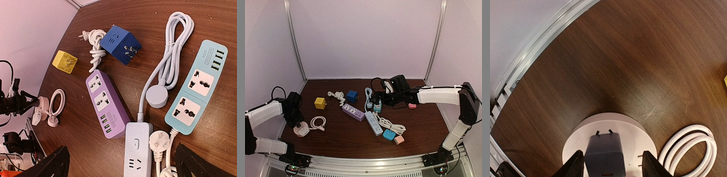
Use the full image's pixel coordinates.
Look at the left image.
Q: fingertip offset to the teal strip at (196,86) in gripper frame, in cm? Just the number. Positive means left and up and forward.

-11.2, +2.2, +8.9

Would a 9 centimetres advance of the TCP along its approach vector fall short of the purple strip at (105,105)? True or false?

True

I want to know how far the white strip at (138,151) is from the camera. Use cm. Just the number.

18.8

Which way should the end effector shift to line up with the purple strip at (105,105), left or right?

left

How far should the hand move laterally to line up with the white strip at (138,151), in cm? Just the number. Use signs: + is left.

-2.9

